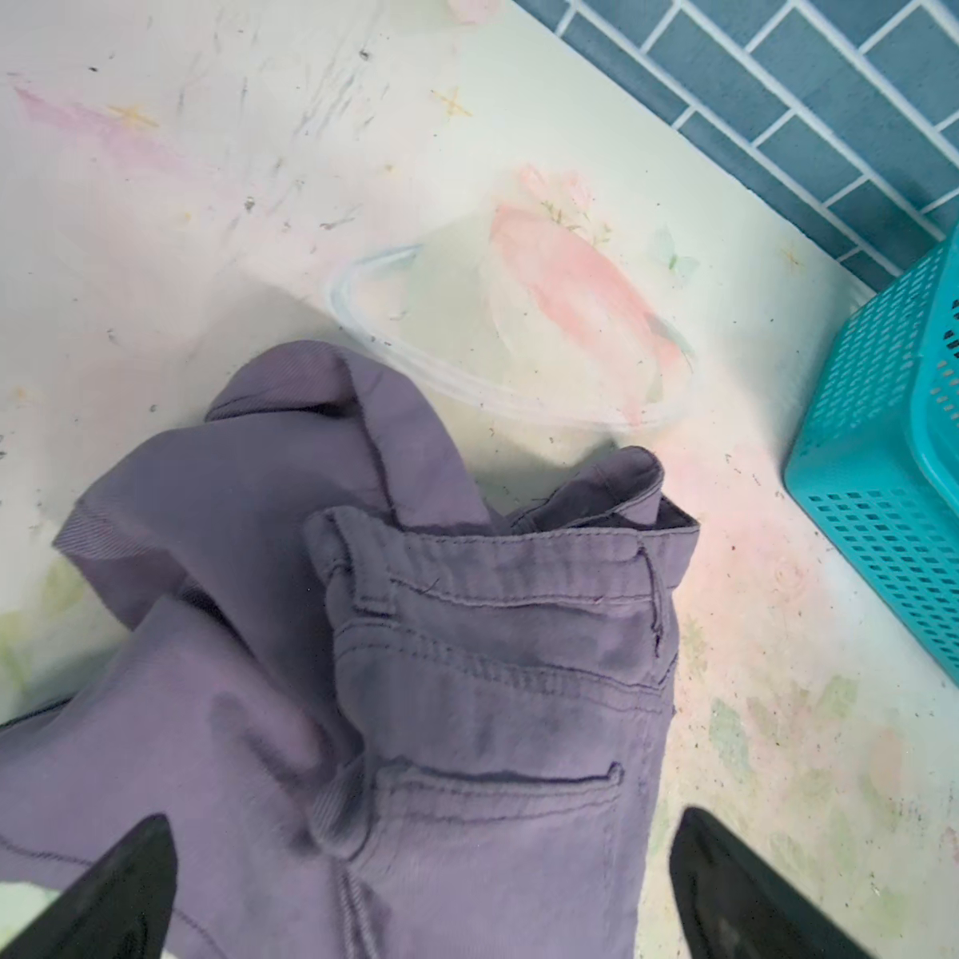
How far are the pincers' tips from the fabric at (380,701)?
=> The gap is 0.052 meters.
